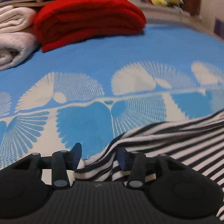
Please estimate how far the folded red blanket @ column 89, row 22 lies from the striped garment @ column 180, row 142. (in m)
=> My estimate is 0.596 metres.
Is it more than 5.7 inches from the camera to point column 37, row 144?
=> yes
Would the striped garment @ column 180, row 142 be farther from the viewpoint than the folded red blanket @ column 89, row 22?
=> no
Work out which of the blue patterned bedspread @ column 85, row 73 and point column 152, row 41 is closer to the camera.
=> The blue patterned bedspread @ column 85, row 73 is closer.
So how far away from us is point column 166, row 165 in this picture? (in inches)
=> Close to 3.1 inches.
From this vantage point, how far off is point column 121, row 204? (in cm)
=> Estimated at 4.5 centimetres.
